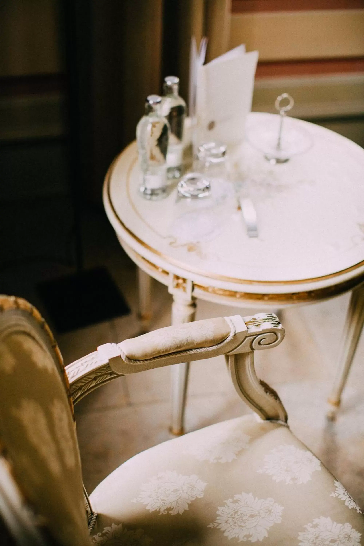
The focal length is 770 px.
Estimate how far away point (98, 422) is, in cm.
197.7
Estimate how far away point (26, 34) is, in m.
2.30
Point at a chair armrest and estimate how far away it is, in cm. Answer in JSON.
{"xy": [173, 349], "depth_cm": 130.9}
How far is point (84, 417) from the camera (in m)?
1.99
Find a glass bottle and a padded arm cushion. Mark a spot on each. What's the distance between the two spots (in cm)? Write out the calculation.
Glass bottle: pixel (153, 149), depth ≈ 165.0 cm
Padded arm cushion: pixel (176, 338), depth ≈ 131.1 cm
Gap in the image plane ≈ 37.8 cm
Depth gap = 165.0 − 131.1 = 33.9 cm
Distance = √(gap in the image plane² + depth gap²) = √(37.8² + 33.9²) = 50.8 cm
